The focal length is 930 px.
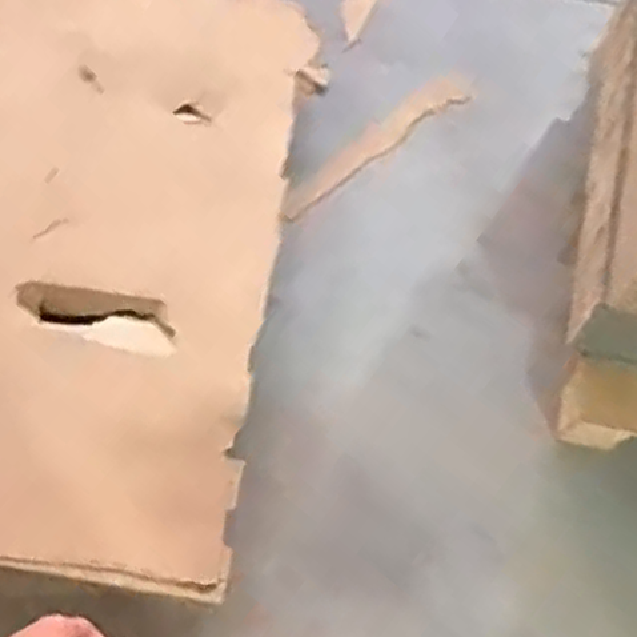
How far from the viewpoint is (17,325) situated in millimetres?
1426

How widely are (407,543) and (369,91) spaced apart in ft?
2.601

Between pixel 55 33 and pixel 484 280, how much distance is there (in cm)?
81.8

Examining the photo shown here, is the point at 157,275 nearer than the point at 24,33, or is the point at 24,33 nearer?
the point at 157,275

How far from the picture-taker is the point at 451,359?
1366 millimetres

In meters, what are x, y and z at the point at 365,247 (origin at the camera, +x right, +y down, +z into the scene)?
(0.077, -0.114, 1.524)

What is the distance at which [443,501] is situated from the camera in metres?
1.301

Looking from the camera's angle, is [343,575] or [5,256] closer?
[343,575]

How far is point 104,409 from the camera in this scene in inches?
53.92

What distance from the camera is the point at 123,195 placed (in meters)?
1.484

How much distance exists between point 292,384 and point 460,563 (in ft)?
1.195

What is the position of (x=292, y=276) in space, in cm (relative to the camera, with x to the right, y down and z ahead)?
(-4.1, -6.5, 148.3)

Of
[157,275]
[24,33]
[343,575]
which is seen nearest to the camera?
[343,575]

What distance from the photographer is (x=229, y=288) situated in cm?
141.2

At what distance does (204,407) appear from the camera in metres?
1.351

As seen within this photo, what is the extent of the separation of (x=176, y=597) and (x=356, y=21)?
1031 mm

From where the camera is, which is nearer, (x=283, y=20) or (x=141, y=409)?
(x=141, y=409)

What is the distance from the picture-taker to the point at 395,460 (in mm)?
1328

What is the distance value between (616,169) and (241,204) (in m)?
0.551

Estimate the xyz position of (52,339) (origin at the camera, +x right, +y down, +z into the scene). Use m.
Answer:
(-0.407, 0.032, 1.420)

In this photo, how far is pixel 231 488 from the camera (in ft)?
4.353

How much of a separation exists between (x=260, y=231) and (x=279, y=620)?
58.2 cm

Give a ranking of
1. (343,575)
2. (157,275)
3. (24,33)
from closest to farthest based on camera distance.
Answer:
(343,575), (157,275), (24,33)
